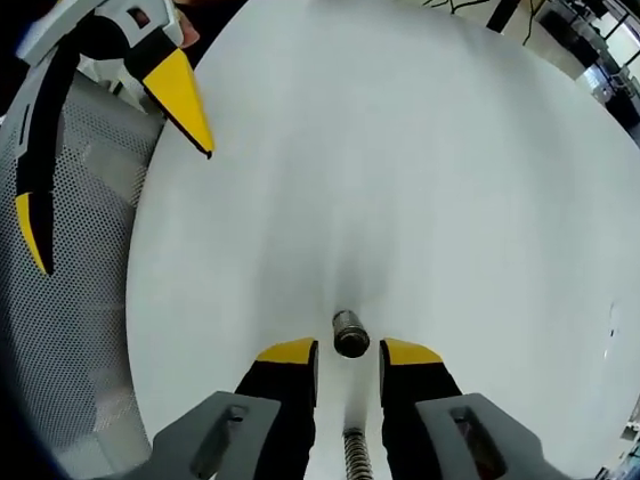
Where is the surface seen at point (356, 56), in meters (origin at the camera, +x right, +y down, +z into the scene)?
(0.032, -0.184, 0.189)

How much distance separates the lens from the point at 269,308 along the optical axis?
0.502 feet

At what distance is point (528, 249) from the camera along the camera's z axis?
0.492 ft

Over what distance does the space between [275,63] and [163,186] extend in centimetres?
15.8

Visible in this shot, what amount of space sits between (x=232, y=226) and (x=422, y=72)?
0.23 m

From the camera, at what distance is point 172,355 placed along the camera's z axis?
0.15 meters

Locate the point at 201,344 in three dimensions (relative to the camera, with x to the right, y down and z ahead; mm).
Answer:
(-88, 77, 150)

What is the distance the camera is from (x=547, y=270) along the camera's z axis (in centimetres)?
14.5

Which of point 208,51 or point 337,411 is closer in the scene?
point 337,411

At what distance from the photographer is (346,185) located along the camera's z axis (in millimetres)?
165

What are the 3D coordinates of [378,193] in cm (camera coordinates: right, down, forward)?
(4.0, -3.3, 16.3)

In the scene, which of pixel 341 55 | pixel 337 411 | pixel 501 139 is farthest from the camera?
pixel 341 55

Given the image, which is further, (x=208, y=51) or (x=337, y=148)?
(x=208, y=51)

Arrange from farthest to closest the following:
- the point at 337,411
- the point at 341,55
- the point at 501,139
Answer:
the point at 341,55
the point at 501,139
the point at 337,411

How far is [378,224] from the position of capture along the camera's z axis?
0.16 m

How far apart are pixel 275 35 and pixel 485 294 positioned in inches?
13.17

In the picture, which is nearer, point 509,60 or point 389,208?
point 389,208

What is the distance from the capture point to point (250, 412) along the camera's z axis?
0.06 meters

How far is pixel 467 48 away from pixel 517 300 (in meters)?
0.31

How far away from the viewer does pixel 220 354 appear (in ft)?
0.49

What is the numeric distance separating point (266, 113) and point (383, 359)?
0.19 meters

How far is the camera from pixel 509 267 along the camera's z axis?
0.15m

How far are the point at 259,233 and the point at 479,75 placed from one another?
29.0 centimetres
